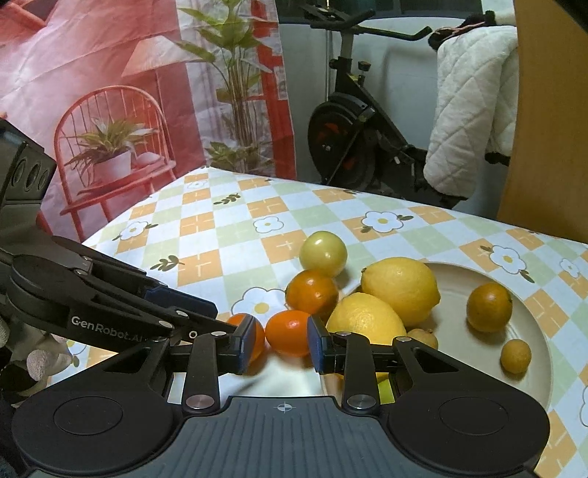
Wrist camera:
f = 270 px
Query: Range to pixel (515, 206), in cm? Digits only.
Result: 39.7
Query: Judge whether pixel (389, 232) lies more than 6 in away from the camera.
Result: Yes
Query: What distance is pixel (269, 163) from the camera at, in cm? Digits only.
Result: 107.7
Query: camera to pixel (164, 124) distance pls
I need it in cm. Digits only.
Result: 78.9
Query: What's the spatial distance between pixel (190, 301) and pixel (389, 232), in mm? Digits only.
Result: 247
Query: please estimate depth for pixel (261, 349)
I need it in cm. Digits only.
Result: 20.1
